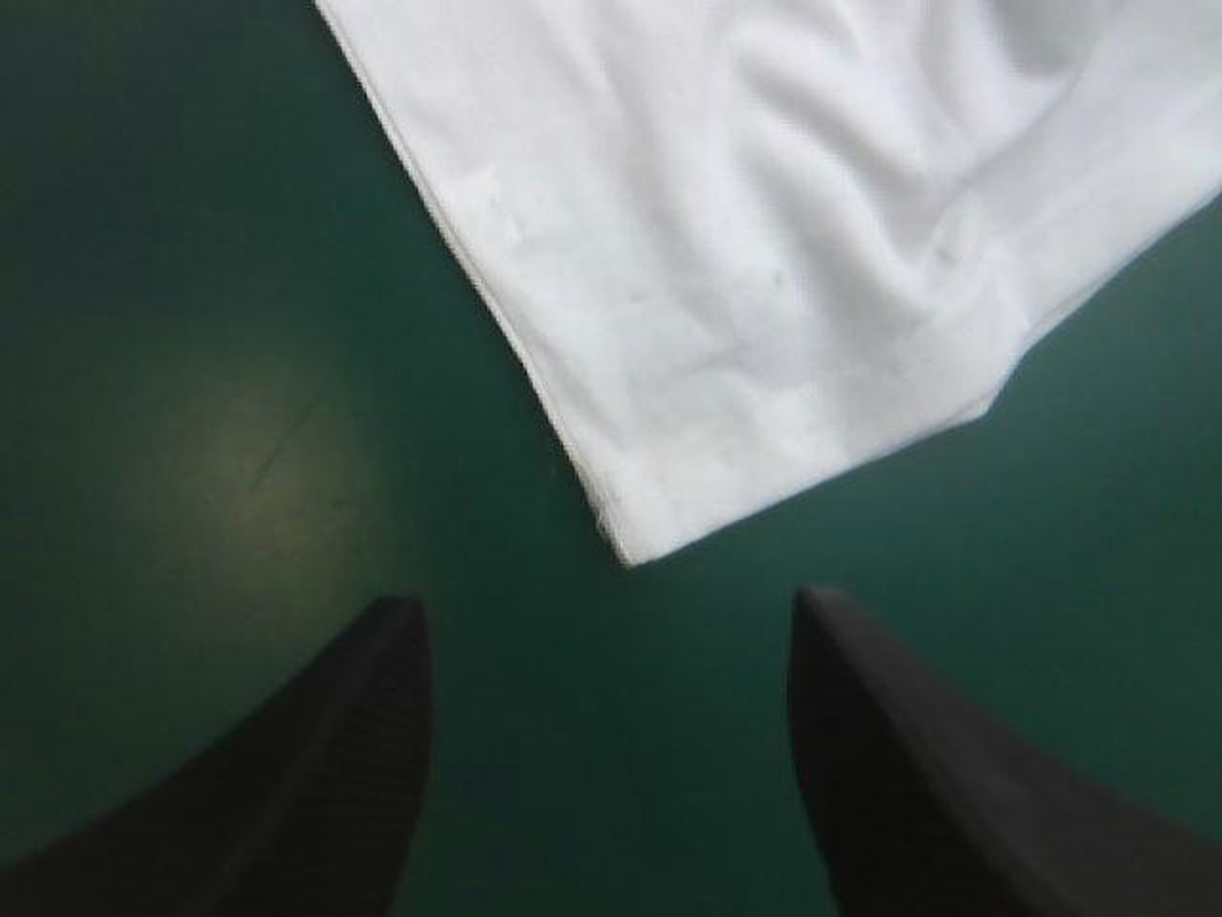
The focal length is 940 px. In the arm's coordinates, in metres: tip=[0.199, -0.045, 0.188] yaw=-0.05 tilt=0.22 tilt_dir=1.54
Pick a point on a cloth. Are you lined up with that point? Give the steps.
Cloth: pixel (770, 237)
Going straight down, the gripper lands at: (611, 481)
Gap right in the image: about 0.038 m
Gap up in the image: about 0.056 m
Image right, in the arm's axes = (cos(yaw), sin(yaw)) = (cos(-0.05), sin(-0.05)) = (0.999, -0.050)
Image up, in the arm's axes = (-sin(yaw), cos(yaw)) = (0.050, 0.999)
Move = gap right * image right + gap up * image up = 0.038 * (0.999, -0.050) + 0.056 * (0.050, 0.999) = (0.041, 0.054) m
New position = tip + move = (0.199, -0.045) + (0.041, 0.054) = (0.240, 0.009) m
Distance to move = sqrt(0.041^2 + 0.054^2) = 0.068 m
Lined up (within 0.02 m)? 0.068 >= 0.02, so no
